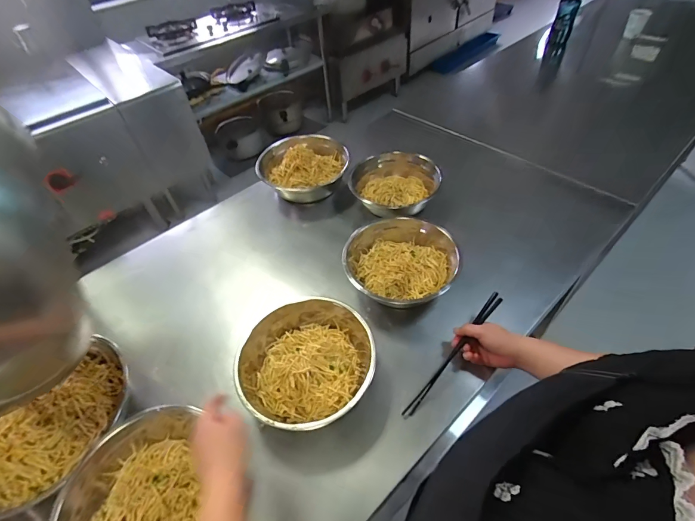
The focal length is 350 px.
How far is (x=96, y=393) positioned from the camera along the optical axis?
0.600 m

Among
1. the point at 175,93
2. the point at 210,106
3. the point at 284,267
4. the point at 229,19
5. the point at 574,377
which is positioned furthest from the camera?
the point at 210,106

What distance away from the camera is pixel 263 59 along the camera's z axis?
91.91 inches

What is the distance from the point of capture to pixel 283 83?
8.141ft

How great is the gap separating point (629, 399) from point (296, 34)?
2733 mm

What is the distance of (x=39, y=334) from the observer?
1.244 feet

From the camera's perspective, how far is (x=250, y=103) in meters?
2.360

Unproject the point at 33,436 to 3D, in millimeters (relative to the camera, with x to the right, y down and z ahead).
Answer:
(-466, 261, 526)

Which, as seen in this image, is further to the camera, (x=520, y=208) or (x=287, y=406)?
(x=520, y=208)

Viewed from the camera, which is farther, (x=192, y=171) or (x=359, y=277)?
(x=192, y=171)

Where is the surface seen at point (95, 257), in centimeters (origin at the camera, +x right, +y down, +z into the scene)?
(-131.9, -1.3, 185.1)

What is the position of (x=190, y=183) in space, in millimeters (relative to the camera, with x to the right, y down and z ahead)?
(-897, -441, 2025)

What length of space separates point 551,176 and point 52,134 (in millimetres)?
1754

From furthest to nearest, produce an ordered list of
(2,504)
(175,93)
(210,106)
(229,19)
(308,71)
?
(308,71) > (210,106) > (229,19) > (175,93) > (2,504)

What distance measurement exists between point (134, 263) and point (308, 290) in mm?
449

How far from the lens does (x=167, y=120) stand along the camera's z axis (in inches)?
64.87

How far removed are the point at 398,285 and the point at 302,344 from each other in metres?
0.223

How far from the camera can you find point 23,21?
170.5cm

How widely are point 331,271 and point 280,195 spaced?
283 millimetres

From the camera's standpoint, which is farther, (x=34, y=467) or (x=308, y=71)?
(x=308, y=71)

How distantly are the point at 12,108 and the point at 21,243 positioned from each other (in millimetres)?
1772

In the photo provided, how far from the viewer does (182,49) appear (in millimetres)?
1934

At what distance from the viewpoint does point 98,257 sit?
6.080ft
